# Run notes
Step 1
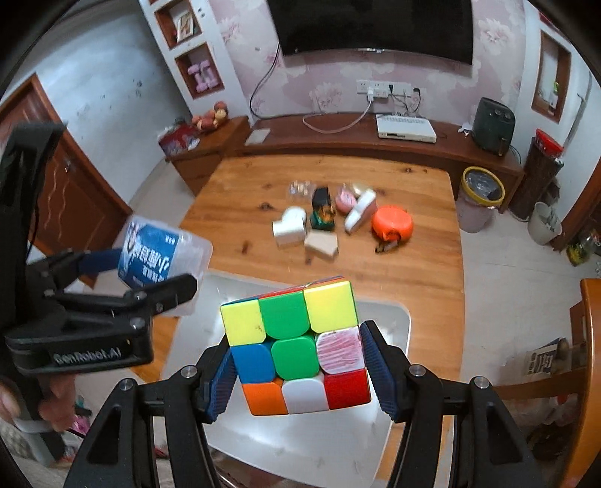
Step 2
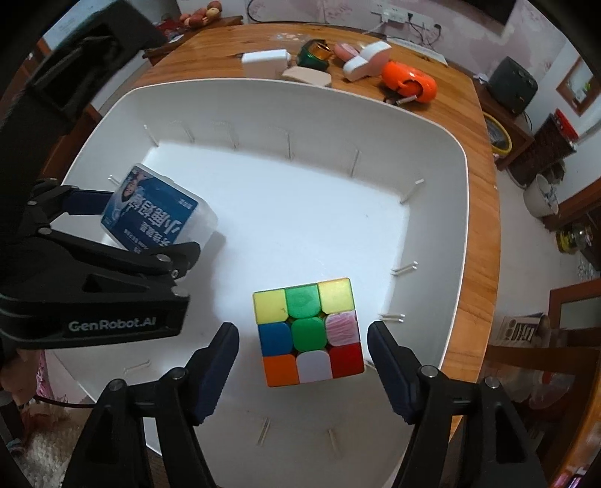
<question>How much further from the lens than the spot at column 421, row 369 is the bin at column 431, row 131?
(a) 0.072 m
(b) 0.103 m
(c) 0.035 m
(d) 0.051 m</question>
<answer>d</answer>
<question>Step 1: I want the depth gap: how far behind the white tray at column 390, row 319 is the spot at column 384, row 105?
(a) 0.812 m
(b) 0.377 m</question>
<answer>a</answer>
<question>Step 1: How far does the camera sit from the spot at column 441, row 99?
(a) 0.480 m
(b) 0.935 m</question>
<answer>b</answer>
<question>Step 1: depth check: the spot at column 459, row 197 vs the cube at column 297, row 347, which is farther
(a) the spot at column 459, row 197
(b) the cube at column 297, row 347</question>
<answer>a</answer>
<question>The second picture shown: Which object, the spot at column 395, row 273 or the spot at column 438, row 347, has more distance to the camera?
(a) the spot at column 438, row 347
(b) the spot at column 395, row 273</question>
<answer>b</answer>
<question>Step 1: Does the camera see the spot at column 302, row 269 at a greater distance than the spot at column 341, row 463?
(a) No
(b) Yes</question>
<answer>b</answer>
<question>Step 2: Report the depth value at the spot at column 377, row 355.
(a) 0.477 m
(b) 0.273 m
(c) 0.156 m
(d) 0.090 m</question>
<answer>d</answer>
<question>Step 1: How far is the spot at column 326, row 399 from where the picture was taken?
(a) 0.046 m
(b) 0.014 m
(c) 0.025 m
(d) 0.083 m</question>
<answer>d</answer>
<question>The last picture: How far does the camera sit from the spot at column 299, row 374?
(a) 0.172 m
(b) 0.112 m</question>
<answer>b</answer>
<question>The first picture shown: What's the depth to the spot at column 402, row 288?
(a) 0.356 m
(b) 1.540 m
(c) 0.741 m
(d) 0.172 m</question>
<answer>a</answer>
